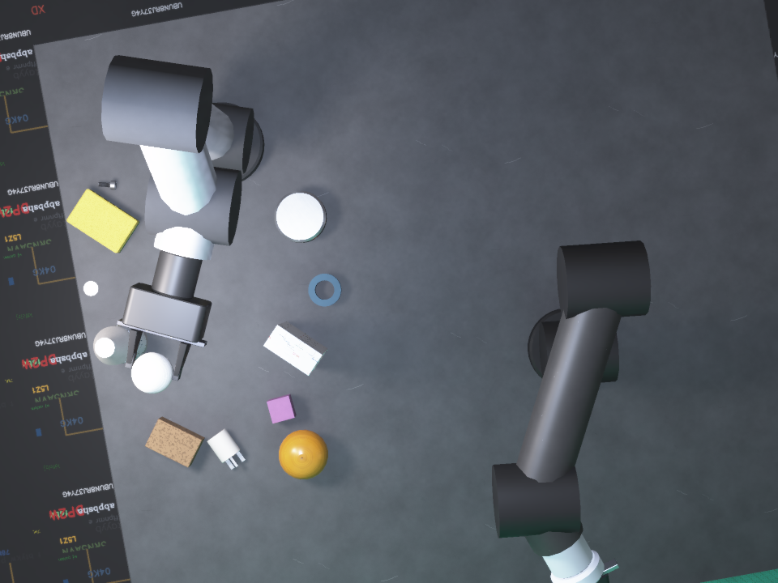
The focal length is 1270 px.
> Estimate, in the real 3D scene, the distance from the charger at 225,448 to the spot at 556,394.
63 centimeters
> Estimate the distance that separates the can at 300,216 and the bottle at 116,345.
36 centimeters
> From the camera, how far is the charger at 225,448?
208 centimeters
